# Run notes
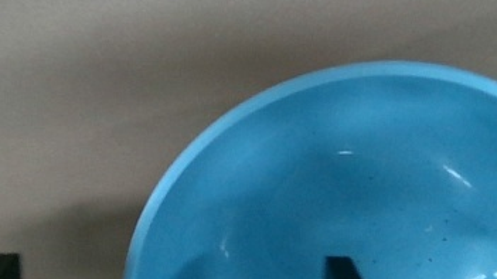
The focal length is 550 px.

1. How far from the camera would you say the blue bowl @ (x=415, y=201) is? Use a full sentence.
The blue bowl @ (x=415, y=201) has a depth from the camera of 7.1 in.
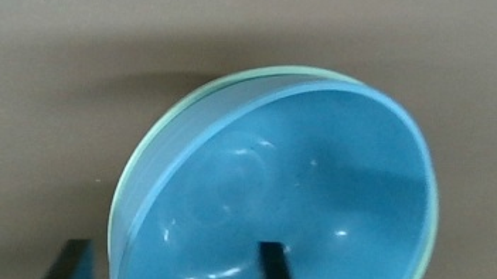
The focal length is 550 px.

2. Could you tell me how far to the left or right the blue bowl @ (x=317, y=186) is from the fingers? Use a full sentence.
To line the gripper up with the blue bowl @ (x=317, y=186), it needs to move 2.3 in right.
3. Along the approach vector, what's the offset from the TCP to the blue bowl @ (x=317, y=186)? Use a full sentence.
The blue bowl @ (x=317, y=186) lies ahead of the gripper tips, along the gripper axis, by 3.0 in.
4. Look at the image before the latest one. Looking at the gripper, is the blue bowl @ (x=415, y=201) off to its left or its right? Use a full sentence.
Horizontally, the blue bowl @ (x=415, y=201) is offset from the gripper to the right.
